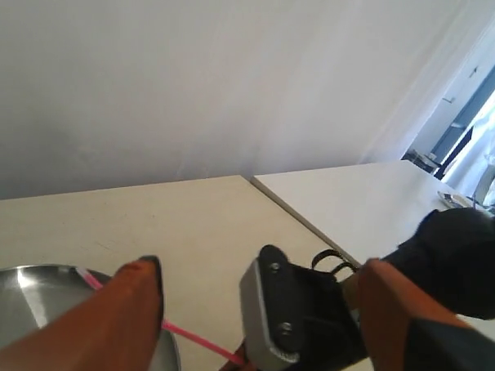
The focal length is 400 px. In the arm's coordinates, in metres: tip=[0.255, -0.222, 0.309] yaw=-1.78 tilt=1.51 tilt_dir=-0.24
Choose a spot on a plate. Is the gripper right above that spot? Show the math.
Plate: pixel (33, 294)
Where the gripper would land: below the picture
Error right in the picture ≈ -0.132 m
Error up in the picture ≈ 0.275 m
Picture right, in the arm's axes = (cos(yaw), sin(yaw)) = (cos(-1.78), sin(-1.78)) = (-0.208, -0.978)
Picture up, in the arm's axes = (-sin(yaw), cos(yaw)) = (0.978, -0.208)
Move = error right * picture right + error up * picture up = -0.132 * (-0.208, -0.978) + 0.275 * (0.978, -0.208) = (0.296, 0.072) m
New position = tip + move = (0.255, -0.222) + (0.296, 0.072) = (0.551, -0.150) m
Distance to move = sqrt(0.296^2 + 0.072^2) = 0.305 m
Lined up (within 0.02 m)? 0.305 >= 0.02, so no
